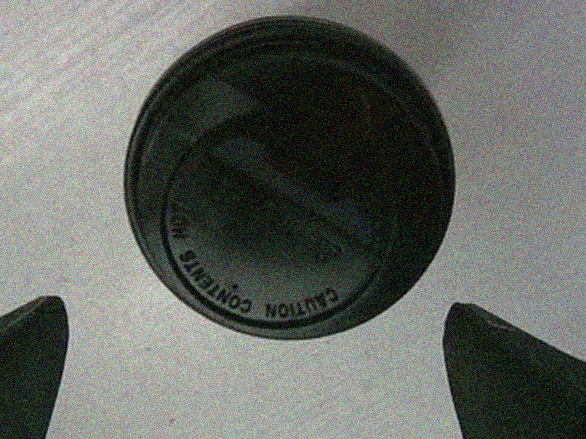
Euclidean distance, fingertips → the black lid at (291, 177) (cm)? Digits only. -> 3.7
